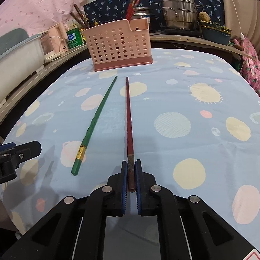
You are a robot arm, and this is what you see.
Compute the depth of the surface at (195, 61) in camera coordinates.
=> That's 0.306 meters.
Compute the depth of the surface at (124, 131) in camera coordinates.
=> That's 0.164 meters.
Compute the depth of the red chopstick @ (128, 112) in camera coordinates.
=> That's 0.182 meters.
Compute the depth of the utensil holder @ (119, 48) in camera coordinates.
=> That's 0.292 meters.
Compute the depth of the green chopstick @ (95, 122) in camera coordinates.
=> That's 0.184 meters.
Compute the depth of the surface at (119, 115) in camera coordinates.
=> That's 0.187 meters.
